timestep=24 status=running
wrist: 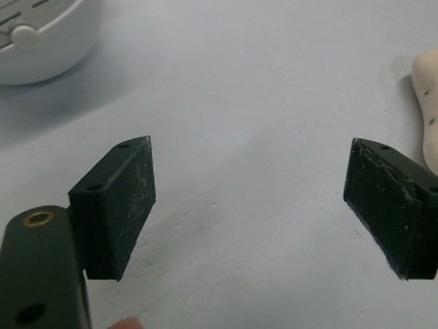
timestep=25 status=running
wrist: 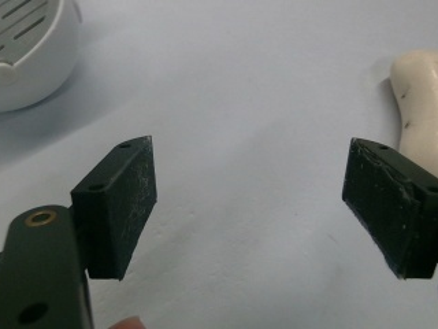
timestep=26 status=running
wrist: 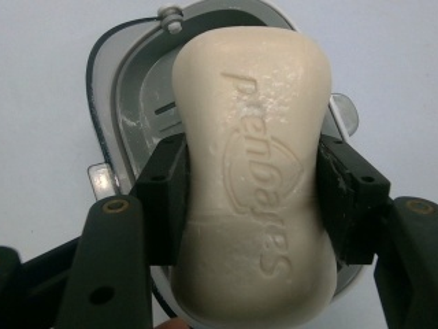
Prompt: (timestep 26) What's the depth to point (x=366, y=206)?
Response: 7.4 centimeters

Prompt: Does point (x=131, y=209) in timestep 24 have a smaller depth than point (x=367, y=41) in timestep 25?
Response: Yes

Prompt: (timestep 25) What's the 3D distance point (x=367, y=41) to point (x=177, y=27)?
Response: 14.1 centimeters

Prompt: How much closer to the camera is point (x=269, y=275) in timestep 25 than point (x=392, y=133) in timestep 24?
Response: 3.5 centimeters

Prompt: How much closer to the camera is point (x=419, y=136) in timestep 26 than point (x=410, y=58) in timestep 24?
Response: 5.5 centimeters

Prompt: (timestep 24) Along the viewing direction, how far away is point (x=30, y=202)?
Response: 13.8 centimeters

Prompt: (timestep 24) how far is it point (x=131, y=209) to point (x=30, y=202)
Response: 7.7 centimeters

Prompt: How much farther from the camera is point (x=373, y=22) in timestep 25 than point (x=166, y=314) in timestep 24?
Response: 10.1 centimeters

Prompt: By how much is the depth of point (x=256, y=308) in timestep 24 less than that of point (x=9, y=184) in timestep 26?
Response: 2.5 centimeters

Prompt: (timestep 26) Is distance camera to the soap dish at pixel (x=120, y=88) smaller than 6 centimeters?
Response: No

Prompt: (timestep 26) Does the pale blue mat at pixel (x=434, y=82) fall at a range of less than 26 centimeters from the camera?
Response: Yes

